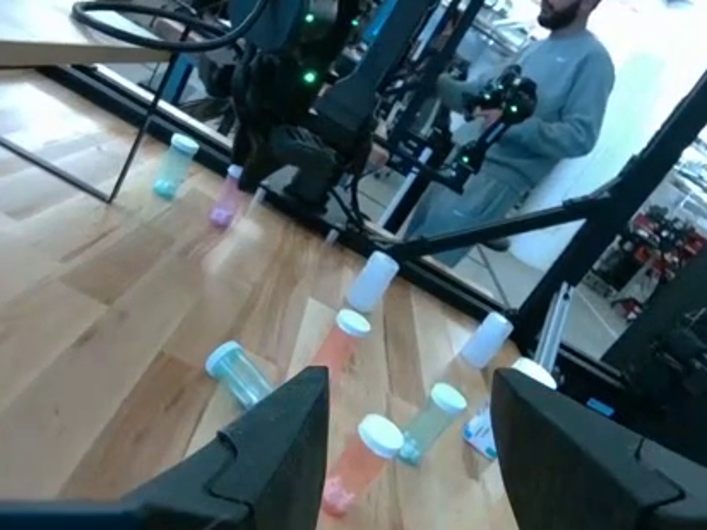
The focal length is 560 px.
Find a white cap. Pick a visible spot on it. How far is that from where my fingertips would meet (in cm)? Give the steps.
Where the fingertips would meet: at (421, 395), depth ≈ 11.0 cm
White cap: at (379, 433), depth ≈ 31.2 cm
Ahead = object depth − fingertip depth = 31.2 − 11.0 = 20.2 cm
Right of the fingertips ≈ -0.5 cm
Down from the fingertips ≈ 5.7 cm
Total distance = √(ahead² + right² + down²) = √(20.2² + (-0.5)² + 5.7²) = 21.0 cm
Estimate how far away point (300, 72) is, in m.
0.496
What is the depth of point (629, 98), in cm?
371.4
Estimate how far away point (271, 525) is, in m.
0.064
